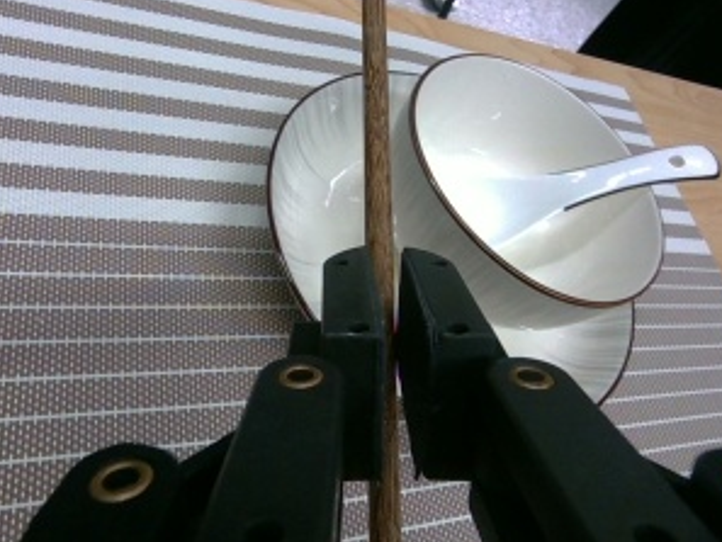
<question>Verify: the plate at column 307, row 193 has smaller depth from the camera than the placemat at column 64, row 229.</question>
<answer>nope</answer>
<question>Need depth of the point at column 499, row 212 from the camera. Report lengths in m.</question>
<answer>0.232</answer>
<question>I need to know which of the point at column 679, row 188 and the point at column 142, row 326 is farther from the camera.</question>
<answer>point at column 679, row 188</answer>
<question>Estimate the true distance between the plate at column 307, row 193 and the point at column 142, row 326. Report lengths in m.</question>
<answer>0.089</answer>
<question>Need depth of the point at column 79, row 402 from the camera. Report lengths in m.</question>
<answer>0.168</answer>
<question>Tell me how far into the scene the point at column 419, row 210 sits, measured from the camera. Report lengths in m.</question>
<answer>0.181</answer>
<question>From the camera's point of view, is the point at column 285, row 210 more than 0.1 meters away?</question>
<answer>yep</answer>
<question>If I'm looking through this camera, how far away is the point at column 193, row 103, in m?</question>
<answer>0.244</answer>
